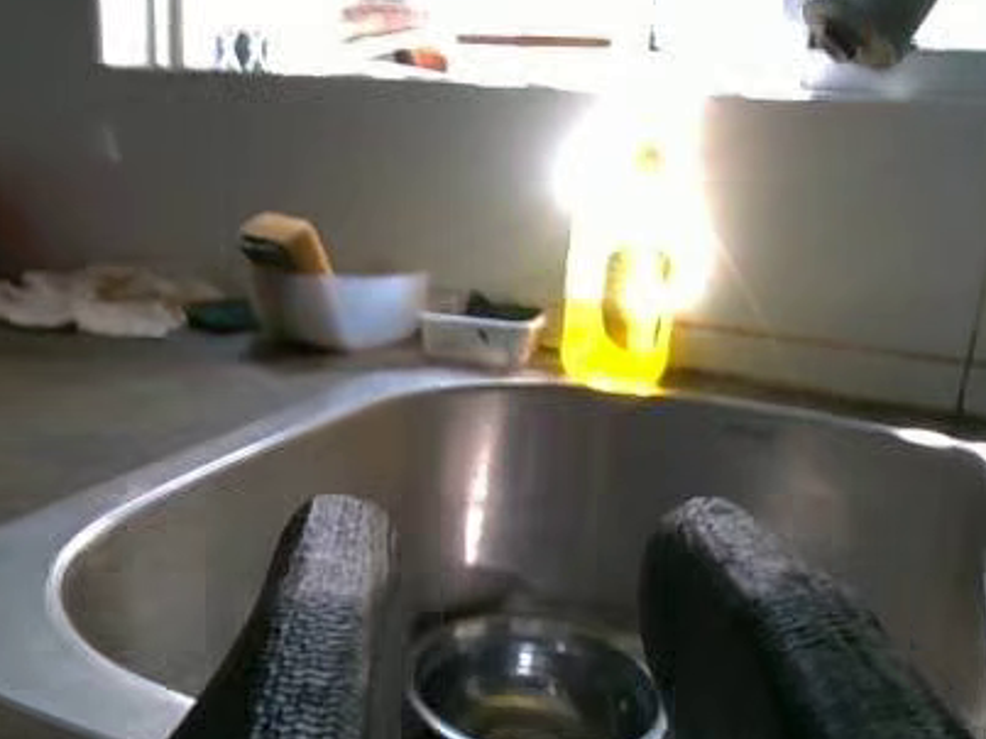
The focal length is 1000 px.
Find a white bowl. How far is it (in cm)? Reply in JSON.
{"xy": [341, 304], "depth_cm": 68.7}
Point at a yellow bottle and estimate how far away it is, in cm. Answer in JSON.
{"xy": [620, 294], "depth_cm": 65.5}
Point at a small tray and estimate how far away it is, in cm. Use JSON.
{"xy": [480, 329], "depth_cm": 68.7}
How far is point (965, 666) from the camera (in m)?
0.592
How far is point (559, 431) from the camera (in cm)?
67.6
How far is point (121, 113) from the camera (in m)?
0.876
